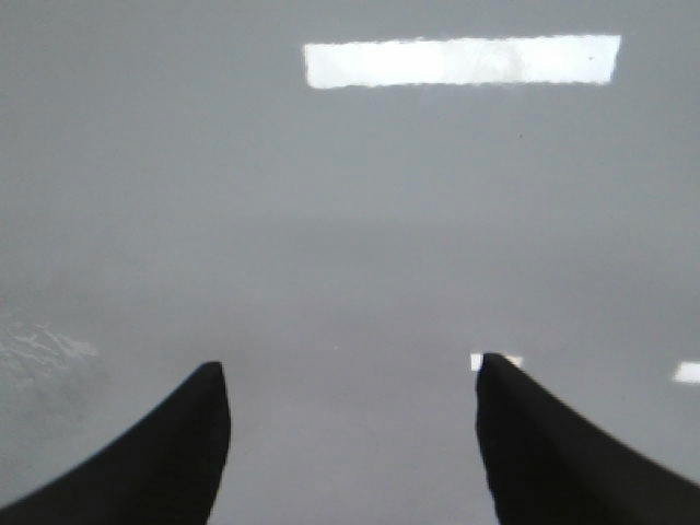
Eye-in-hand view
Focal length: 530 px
Along where the gripper points, the separation between its tips and the whiteboard at (350, 219) is 19.8 cm.
